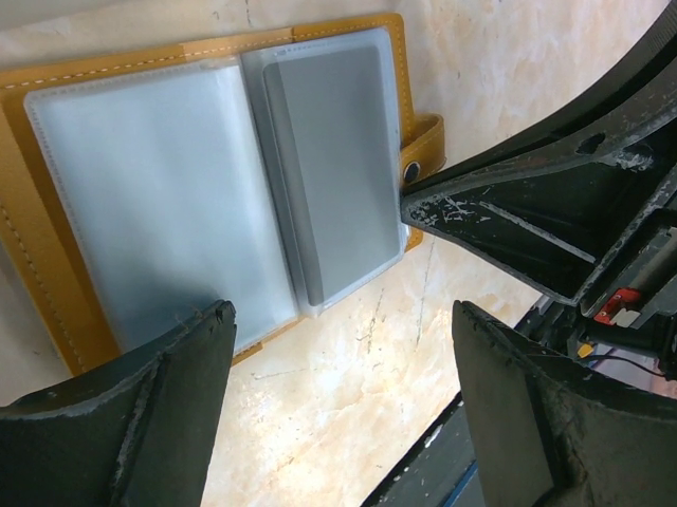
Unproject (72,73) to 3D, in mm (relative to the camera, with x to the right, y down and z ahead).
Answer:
(-67, -45, 114)

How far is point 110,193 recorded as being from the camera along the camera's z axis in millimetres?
119

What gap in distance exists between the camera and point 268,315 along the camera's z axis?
6.46 inches

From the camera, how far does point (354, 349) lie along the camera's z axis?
0.213m

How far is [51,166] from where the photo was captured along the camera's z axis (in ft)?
0.361

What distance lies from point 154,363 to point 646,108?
5.89 inches

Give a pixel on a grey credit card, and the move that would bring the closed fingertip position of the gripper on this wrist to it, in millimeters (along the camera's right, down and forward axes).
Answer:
(335, 170), offset (-2, -49, 16)

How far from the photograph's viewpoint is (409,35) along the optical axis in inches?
7.84

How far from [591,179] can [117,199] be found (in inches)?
6.03

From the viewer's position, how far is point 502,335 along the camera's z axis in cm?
11.2

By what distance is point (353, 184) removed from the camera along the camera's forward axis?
172mm

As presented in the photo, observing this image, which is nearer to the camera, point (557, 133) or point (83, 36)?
point (83, 36)

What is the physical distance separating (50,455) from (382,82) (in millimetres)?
157

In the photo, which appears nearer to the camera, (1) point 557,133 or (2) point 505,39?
(1) point 557,133

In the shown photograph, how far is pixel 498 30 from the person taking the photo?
0.248m

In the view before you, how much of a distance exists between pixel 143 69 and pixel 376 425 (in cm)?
19.2

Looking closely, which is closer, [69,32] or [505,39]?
[69,32]

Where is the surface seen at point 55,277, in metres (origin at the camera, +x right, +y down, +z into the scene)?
(-0.072, 0.006, 0.117)
